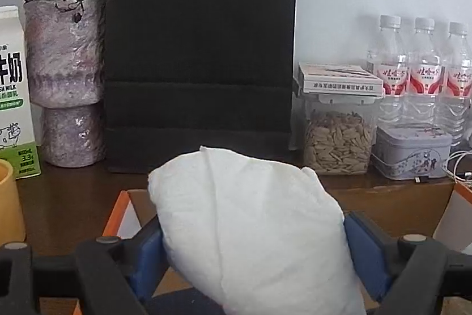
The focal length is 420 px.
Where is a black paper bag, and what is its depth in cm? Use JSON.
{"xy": [203, 43], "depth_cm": 54.2}
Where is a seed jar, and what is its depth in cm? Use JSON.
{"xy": [338, 134], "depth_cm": 57.3}
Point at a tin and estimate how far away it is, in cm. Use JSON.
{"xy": [412, 150], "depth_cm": 57.2}
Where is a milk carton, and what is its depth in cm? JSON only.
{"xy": [4, 89], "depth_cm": 47.9}
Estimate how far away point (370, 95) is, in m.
0.503
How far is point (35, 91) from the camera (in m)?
0.524
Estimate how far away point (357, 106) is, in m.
0.557
